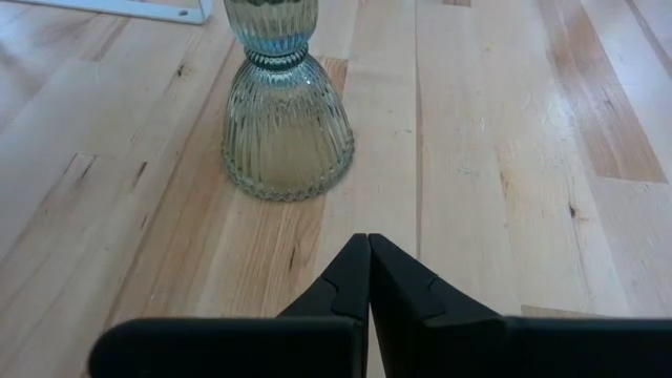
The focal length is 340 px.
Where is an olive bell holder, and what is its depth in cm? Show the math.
Position in the image: (286, 124)
Endpoints: (227, 100), (340, 100)
Size in the image = 340 - 227 = 113 px
Actual size ~ 5.7 cm
Depth = focal length * actual size / size in the image = 340 * 5.7 / 113 = 17.2 cm
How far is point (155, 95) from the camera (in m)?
0.209
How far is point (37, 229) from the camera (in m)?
0.158
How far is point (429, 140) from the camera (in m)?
0.197
